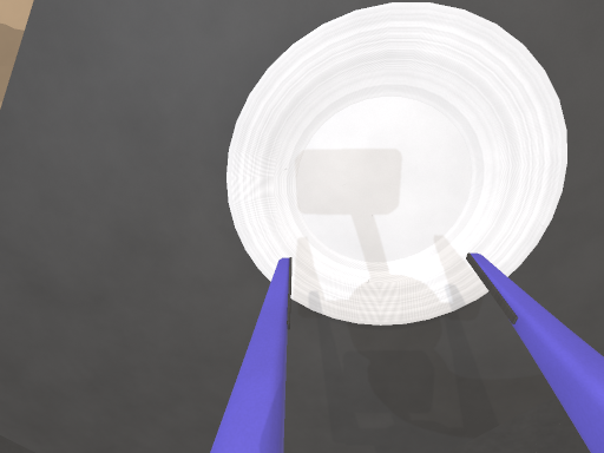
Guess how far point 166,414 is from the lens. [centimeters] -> 36.1 cm
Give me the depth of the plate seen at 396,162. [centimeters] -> 21.5 cm
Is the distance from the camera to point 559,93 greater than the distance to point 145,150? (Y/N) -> N
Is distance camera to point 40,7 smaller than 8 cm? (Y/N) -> N
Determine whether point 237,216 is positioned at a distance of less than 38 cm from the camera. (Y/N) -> Y
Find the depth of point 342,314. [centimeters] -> 24.8 cm
